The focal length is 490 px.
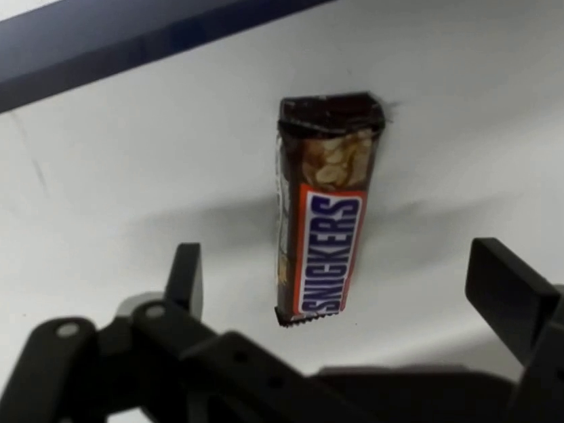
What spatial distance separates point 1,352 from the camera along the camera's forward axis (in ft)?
0.686

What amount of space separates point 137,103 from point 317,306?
114 millimetres

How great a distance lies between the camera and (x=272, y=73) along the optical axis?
15.0 centimetres

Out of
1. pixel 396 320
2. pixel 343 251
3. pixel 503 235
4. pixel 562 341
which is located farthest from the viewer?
pixel 396 320

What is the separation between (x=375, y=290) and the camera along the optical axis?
245mm

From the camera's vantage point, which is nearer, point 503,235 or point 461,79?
point 461,79

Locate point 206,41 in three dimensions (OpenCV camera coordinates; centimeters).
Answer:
(-2.2, -4.8, 13.9)

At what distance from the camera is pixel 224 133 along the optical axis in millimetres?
160

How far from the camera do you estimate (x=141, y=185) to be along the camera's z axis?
166 mm

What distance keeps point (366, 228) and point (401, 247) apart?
2.6cm

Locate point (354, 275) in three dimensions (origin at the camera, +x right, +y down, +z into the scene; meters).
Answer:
(0.033, 0.029, 0.231)

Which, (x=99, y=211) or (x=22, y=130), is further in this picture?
(x=99, y=211)

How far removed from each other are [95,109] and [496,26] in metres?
0.125

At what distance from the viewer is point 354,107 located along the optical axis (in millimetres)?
156

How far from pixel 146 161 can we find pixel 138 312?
64 millimetres

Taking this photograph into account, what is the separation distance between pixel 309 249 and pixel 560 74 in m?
0.105

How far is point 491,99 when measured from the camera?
17.8 centimetres

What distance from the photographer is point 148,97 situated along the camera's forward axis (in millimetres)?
145

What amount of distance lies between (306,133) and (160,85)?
1.80 inches

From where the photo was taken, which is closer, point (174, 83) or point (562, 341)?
point (562, 341)

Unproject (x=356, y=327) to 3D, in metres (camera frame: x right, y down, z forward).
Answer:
(0.039, 0.060, 0.264)

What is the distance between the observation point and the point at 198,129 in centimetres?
15.6

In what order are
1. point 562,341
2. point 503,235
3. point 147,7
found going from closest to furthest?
point 562,341, point 147,7, point 503,235
